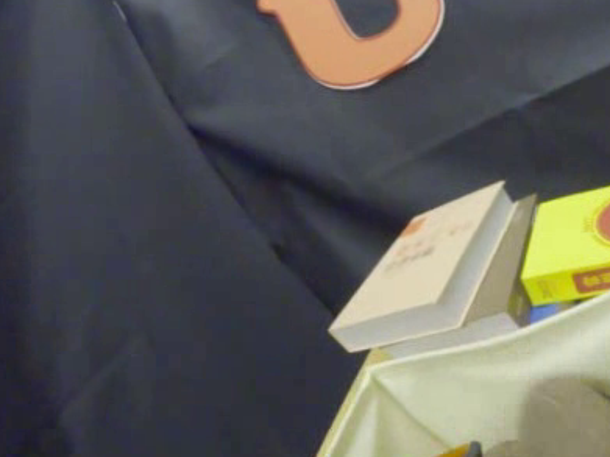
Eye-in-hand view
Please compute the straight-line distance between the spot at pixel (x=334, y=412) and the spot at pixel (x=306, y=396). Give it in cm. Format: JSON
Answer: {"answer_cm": 7.3}
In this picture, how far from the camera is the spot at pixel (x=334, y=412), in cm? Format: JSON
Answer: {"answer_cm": 99.2}
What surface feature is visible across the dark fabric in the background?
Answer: Creases and folds
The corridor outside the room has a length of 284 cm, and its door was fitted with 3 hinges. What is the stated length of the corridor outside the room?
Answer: The corridor outside the room is stated to be 284 cm long.
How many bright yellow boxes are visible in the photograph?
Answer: One
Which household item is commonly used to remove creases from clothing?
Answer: An iron
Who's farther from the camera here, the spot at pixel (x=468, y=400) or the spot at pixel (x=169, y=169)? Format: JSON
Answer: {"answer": "spot at pixel (x=169, y=169)"}
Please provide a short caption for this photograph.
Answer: Boxes beside dark fabric
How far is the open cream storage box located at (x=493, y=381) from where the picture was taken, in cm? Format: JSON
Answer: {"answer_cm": 25.5}
